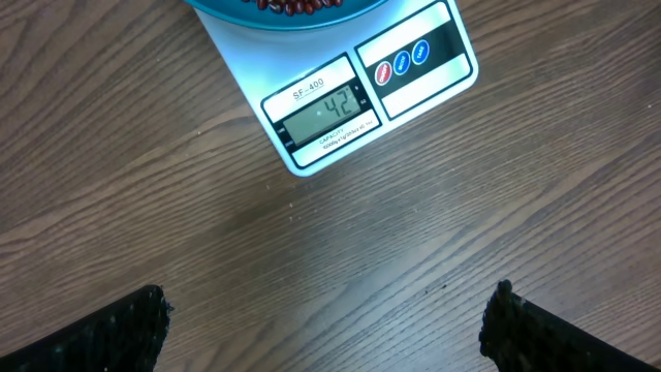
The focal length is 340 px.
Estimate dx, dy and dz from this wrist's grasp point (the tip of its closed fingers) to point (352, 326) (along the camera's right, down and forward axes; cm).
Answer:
(1.8, 8.4, 18.8)

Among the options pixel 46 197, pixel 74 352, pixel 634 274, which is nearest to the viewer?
pixel 74 352

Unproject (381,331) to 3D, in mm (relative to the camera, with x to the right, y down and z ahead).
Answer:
(42, 123, 285)

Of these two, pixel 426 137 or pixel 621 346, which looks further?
pixel 621 346

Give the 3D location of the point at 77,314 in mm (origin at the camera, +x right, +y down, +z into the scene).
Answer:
(-211, 106, 275)

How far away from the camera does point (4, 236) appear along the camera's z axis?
26.1 cm

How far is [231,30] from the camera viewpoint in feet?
0.721

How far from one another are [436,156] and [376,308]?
0.134 metres

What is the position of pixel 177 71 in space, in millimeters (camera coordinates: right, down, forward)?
(-114, -84, 244)

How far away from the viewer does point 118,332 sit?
0.074 m

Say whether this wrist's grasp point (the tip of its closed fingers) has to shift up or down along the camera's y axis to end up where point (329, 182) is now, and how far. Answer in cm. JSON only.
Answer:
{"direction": "up", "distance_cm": 3.7}

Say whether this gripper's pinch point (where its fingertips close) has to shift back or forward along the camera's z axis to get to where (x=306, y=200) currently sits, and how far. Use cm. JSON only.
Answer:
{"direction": "forward", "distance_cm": 16.8}

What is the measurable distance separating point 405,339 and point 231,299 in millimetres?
151

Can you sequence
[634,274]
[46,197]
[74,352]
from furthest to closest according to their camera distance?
[634,274], [46,197], [74,352]

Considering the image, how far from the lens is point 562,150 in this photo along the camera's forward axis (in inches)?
10.31

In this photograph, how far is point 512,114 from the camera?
0.839 feet

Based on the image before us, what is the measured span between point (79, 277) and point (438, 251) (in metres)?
0.293

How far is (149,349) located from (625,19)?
1.150 ft

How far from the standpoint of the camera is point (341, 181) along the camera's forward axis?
0.858ft

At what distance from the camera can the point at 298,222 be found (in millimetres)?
266

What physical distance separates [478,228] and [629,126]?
141mm

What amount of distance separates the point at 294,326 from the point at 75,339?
0.777 ft

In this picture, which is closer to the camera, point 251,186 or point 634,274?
point 251,186

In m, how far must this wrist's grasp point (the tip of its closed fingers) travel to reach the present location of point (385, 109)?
0.171

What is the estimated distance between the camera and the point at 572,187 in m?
0.267

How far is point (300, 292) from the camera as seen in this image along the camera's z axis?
0.277 metres

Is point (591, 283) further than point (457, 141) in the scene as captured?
Yes
